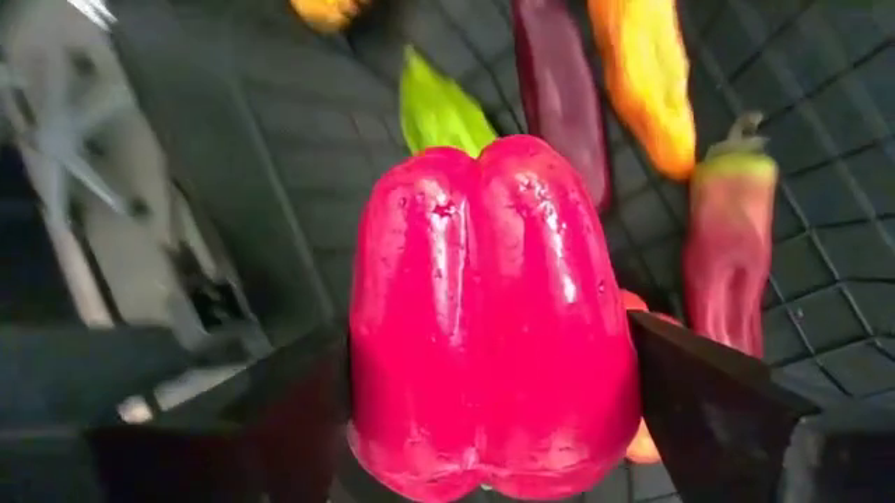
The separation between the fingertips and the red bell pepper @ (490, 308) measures 0.02 meters.
